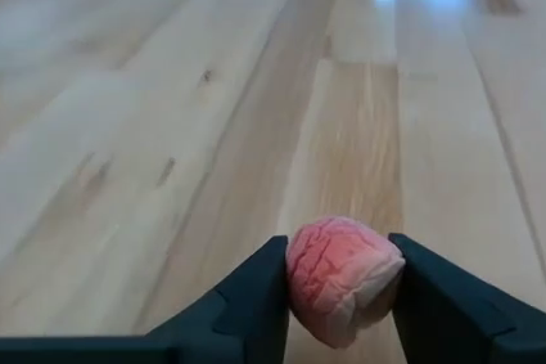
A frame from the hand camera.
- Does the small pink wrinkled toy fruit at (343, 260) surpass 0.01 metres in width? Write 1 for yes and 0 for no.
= 1
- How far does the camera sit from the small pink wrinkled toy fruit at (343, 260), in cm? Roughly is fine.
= 9
